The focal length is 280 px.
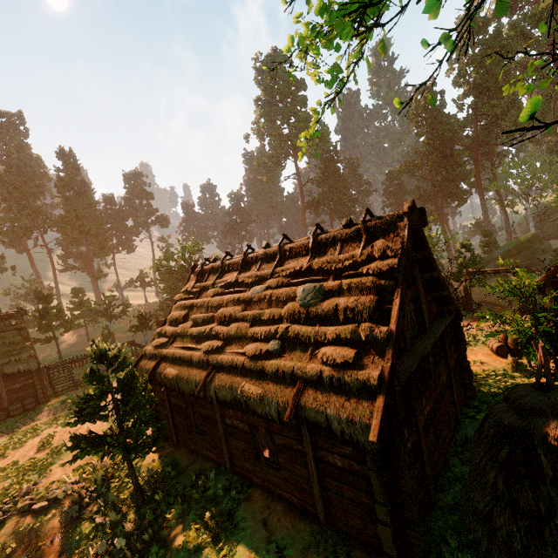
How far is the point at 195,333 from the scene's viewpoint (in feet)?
39.0

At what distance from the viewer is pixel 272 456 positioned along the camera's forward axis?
28.1 ft

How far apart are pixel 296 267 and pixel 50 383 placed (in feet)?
90.8

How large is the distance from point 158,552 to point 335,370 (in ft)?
25.1

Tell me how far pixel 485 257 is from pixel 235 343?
43954mm

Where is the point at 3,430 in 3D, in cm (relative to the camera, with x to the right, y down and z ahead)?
(-1801, 990, 1827)

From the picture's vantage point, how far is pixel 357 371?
20.5ft

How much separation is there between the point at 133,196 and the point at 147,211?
4.72 meters

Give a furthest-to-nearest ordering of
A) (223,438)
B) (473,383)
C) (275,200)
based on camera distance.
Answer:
(275,200) → (473,383) → (223,438)

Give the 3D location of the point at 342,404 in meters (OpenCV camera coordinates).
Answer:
(1.40, 2.76, 6.16)

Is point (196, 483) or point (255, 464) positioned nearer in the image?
point (255, 464)

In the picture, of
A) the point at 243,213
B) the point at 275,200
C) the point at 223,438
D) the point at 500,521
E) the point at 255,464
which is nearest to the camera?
the point at 500,521

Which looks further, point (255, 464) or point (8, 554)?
point (8, 554)

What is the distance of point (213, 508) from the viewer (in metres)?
8.08

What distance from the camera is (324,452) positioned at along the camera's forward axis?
7.00 metres

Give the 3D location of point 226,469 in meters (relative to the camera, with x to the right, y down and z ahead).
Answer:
(-1.94, 7.00, 10.25)

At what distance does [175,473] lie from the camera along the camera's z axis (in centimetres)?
1118

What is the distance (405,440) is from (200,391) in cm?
623

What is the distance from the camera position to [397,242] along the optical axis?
26.2ft

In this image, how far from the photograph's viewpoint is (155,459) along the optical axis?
1203 cm

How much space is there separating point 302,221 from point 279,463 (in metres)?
61.9

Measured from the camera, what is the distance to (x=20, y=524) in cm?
1086

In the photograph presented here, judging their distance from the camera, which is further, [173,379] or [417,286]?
[173,379]
